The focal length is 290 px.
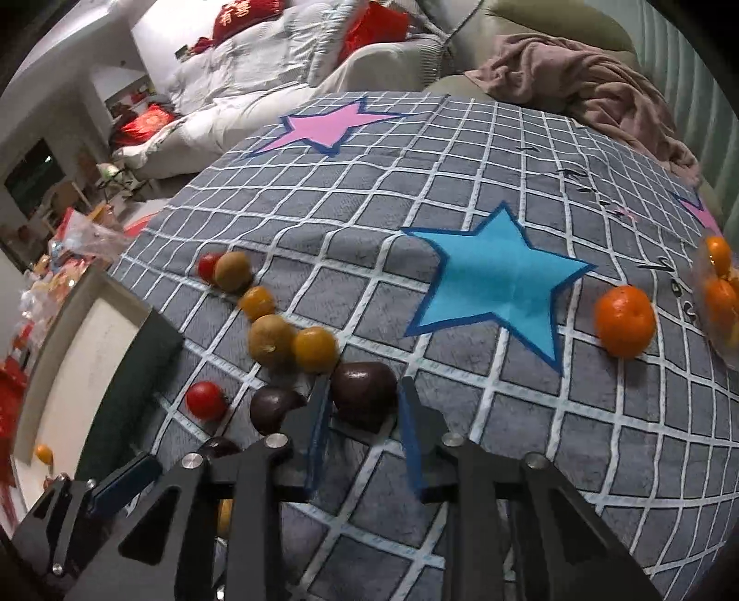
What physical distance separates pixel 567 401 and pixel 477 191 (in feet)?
0.554

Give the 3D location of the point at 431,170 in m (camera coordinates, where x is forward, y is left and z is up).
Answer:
(0.223, -0.061, 0.128)

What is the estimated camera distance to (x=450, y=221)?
0.605 ft

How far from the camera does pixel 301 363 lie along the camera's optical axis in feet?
0.442

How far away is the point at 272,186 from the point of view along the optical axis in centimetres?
25.6

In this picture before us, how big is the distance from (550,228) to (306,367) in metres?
0.190

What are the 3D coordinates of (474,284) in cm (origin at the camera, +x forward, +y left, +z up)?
(14.9, -6.2, 1.8)

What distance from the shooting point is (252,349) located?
13.5 centimetres

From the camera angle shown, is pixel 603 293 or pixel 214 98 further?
pixel 214 98

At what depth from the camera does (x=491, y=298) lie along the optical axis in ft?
0.475

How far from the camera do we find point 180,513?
0.146 feet

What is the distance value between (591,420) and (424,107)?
421mm

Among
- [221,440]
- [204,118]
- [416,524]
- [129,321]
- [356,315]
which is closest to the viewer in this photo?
[416,524]

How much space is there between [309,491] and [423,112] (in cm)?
42.3

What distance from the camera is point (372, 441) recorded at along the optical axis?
0.389ft

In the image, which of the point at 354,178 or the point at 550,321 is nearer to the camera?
the point at 550,321

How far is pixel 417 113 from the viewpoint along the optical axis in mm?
314
